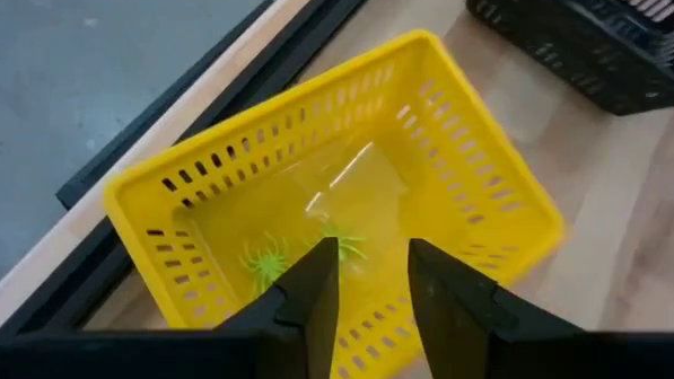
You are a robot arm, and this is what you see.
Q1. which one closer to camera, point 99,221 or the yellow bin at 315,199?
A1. point 99,221

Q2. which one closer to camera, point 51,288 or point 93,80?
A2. point 51,288

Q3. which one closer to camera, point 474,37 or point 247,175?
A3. point 247,175

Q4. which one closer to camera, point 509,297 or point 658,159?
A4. point 509,297

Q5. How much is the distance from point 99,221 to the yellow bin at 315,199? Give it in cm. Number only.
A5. 10.0

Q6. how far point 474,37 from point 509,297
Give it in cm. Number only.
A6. 21.8

